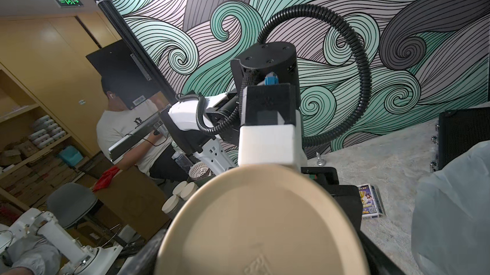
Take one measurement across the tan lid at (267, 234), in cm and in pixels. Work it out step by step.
Real size ≈ 7.5 cm
Endpoints: (166, 234), (356, 234)
Size in pixels = 356 - 166 = 190 px
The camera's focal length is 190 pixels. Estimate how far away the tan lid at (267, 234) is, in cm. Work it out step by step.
Depth = focal length * real size / size in pixels = 190 * 7.5 / 190 = 7.5 cm
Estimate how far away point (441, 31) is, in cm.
57.5
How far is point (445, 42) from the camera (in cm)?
58.8
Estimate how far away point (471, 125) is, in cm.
50.8
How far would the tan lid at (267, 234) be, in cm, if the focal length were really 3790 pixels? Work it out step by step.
Depth = focal length * real size / size in pixels = 3790 * 7.5 / 190 = 149.6 cm
